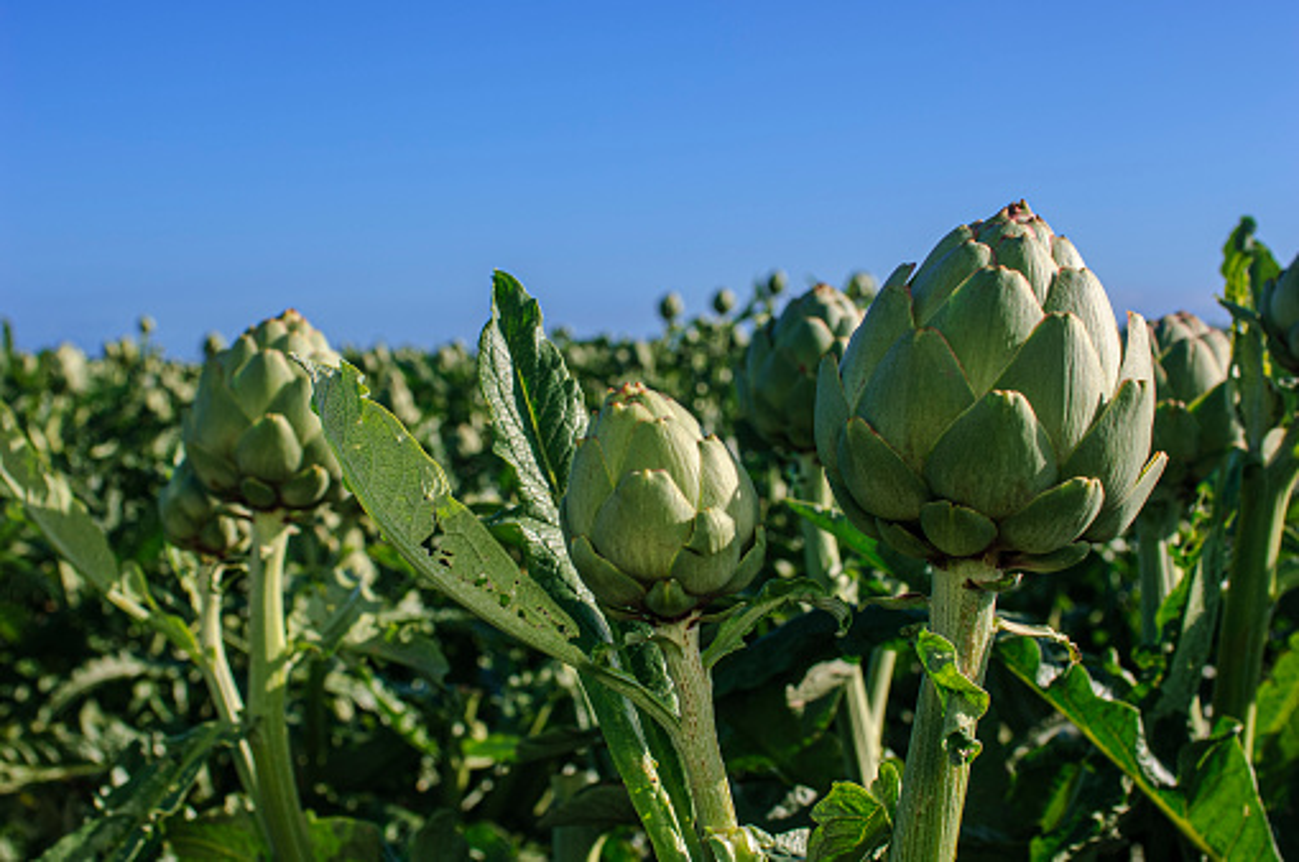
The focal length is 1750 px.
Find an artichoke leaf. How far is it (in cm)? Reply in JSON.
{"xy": [1060, 381], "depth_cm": 52.9}
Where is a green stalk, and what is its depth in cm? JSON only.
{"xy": [879, 661], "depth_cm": 88.2}
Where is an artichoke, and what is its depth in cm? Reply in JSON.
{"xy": [991, 404], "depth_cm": 52.5}
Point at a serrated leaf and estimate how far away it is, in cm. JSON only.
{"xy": [450, 531], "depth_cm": 56.3}
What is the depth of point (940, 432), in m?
0.536
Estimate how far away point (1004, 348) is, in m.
0.534
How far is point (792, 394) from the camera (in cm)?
93.0
